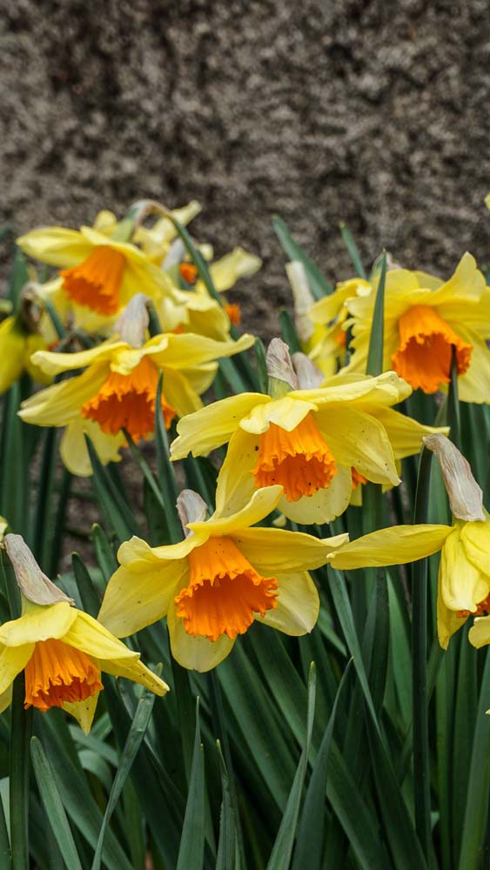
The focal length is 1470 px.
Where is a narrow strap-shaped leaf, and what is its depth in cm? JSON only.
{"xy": [165, 469], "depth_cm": 57.9}
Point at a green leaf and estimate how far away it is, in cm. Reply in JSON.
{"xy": [378, 326], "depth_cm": 58.5}
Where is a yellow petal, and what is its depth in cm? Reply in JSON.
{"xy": [392, 546], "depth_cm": 48.9}
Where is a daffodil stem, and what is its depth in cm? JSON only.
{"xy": [422, 667], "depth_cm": 51.2}
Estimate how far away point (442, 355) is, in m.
0.595
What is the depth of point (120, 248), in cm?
73.1
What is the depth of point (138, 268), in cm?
74.5
